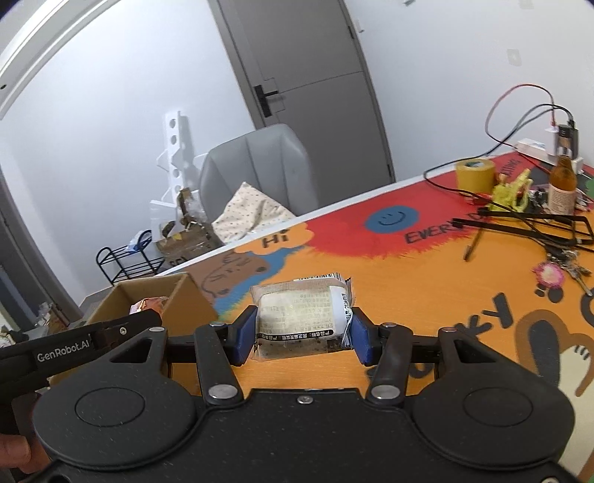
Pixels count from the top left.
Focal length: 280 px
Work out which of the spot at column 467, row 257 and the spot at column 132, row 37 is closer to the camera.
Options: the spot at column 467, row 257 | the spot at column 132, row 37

the spot at column 467, row 257

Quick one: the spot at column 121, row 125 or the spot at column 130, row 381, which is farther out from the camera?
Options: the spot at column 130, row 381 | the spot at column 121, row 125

the spot at column 121, row 125

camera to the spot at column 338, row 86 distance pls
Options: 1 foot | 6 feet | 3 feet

6 feet

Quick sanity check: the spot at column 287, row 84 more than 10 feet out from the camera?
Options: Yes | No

No

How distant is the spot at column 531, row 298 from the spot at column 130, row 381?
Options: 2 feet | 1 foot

1 foot

